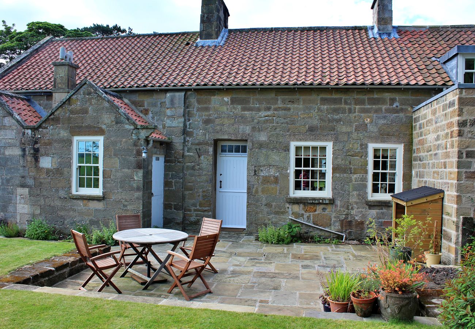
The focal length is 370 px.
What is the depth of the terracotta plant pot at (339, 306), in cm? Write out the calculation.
Opposite edges: (327, 299), (350, 304)
Physical size: about 30.3 cm
Size in pixels = sqrt((350 - 327)^2 + (304 - 299)^2) = 24 px
Distance = focal length * physical size / size in pixels = 370 * 30.3 / 24 = 467.1 cm
